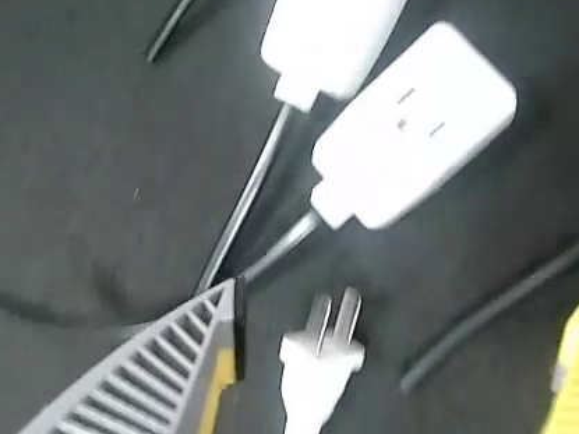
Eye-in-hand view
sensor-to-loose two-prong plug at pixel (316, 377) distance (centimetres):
17.5
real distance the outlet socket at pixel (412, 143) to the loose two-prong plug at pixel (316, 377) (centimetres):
6.8
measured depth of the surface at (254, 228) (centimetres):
19.3
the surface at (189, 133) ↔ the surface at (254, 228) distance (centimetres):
3.7
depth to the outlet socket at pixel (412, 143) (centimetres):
16.3
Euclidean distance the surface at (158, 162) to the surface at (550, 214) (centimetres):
11.6
